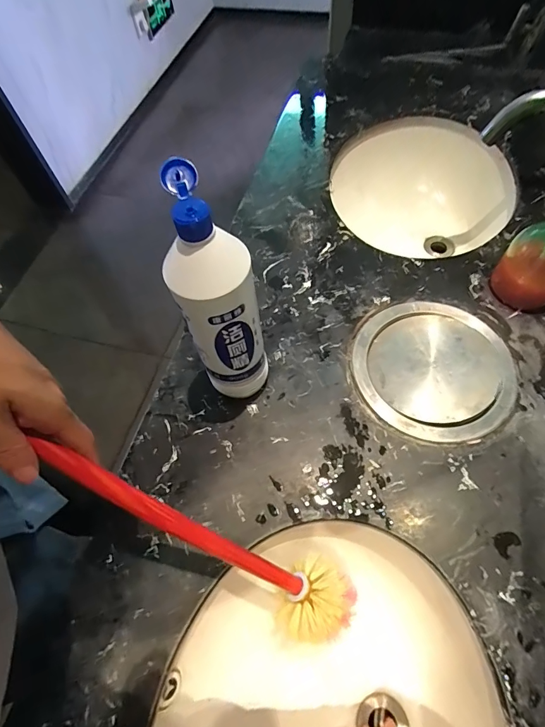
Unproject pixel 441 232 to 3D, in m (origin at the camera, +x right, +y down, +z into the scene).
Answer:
(0.349, -0.271, 0.800)

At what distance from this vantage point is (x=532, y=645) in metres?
0.36

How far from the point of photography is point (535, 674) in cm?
35.3

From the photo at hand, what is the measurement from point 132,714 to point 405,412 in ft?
1.36

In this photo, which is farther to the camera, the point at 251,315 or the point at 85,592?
the point at 85,592

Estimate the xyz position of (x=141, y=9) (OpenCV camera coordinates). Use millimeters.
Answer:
(-668, -1805, 1974)

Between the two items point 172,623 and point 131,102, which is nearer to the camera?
point 172,623

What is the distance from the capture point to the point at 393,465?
1.485 feet

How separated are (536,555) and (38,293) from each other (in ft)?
5.65

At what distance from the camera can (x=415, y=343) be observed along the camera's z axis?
0.52m

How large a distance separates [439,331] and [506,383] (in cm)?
10.4

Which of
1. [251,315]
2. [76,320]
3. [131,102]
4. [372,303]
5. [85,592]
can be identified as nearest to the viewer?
[251,315]

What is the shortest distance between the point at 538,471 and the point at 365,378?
8.55 inches

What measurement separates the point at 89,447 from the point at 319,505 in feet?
0.85

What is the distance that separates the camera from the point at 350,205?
76.7 centimetres

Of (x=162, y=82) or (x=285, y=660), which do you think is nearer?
(x=285, y=660)

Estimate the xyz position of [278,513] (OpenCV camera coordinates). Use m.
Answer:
(0.007, 0.168, 0.433)

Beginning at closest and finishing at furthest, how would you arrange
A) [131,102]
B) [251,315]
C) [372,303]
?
[251,315], [372,303], [131,102]

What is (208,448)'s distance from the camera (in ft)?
1.56

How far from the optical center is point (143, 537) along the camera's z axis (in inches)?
16.93

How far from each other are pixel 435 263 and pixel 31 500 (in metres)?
0.64

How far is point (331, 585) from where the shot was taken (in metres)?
0.39

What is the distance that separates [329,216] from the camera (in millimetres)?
657
